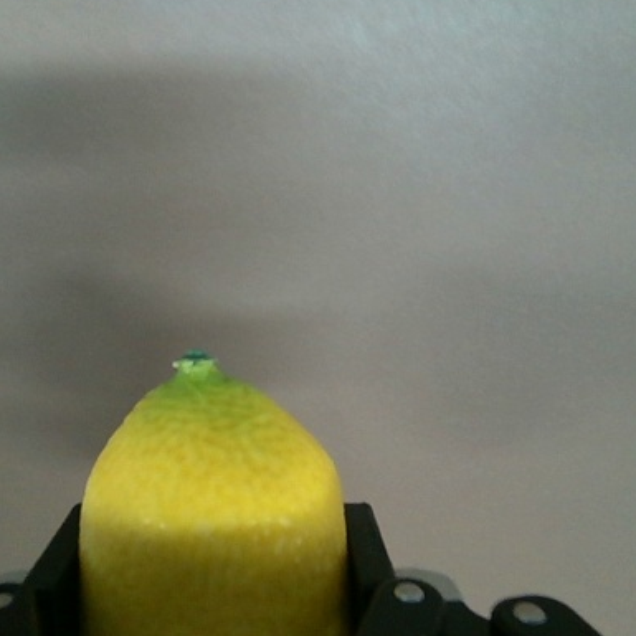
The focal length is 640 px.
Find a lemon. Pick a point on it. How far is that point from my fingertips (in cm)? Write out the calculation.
Where the fingertips would meet: pixel (222, 527), depth ≈ 16.4 cm
Lemon: pixel (215, 522), depth ≈ 11.7 cm
Forward = object depth - fingertip depth = 11.7 - 16.4 = -4.7 cm
Right of the fingertips ≈ 0.2 cm
Down from the fingertips ≈ -1.8 cm
Distance = √(forward² + right² + down²) = √((-4.7)² + 0.2² + (-1.8)²) = 5.0 cm
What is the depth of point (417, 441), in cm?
28.6
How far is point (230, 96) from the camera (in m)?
0.236
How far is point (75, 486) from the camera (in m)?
0.292
